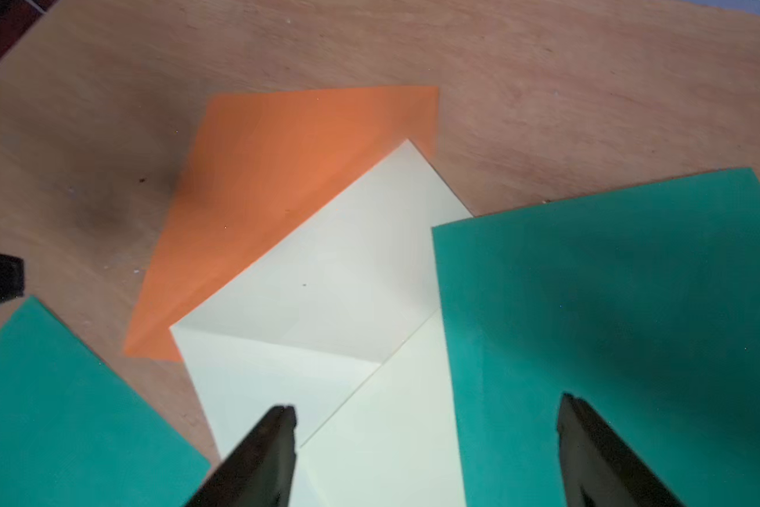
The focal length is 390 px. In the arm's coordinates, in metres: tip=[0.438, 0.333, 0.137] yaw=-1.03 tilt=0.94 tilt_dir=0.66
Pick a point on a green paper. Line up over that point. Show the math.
Green paper: at (640, 299)
Spot straight below the gripper: (457, 418)
Error right in the image: about 0.099 m
Error up in the image: about 0.052 m
Image right, in the arm's axes = (cos(yaw), sin(yaw)) = (cos(-1.03), sin(-1.03)) = (0.515, -0.857)
Image up, in the arm's axes = (-sin(yaw), cos(yaw)) = (0.857, 0.515)
Move = error right * image right + error up * image up = 0.099 * (0.515, -0.857) + 0.052 * (0.857, 0.515) = (0.096, -0.058) m
Goal = tip + move = (0.438, 0.333) + (0.096, -0.058) = (0.534, 0.275) m
Distance to move = sqrt(0.096^2 + (-0.058)^2) = 0.112 m
Lined up to begin with (within 0.02 m)? 0.112 >= 0.02, so no
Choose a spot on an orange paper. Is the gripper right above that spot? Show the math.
Orange paper: at (284, 147)
Spot straight below the gripper: (457, 418)
Error right in the image: about -0.121 m
Error up in the image: about 0.165 m
Image right, in the arm's axes = (cos(yaw), sin(yaw)) = (cos(-1.03), sin(-1.03)) = (0.515, -0.857)
Image up, in the arm's axes = (-sin(yaw), cos(yaw)) = (0.857, 0.515)
Move = error right * image right + error up * image up = -0.121 * (0.515, -0.857) + 0.165 * (0.857, 0.515) = (0.079, 0.189) m
Goal = tip + move = (0.438, 0.333) + (0.079, 0.189) = (0.517, 0.522) m
Distance to move = sqrt(0.079^2 + 0.189^2) = 0.205 m
Lined up (within 0.02 m)? 0.205 >= 0.02, so no
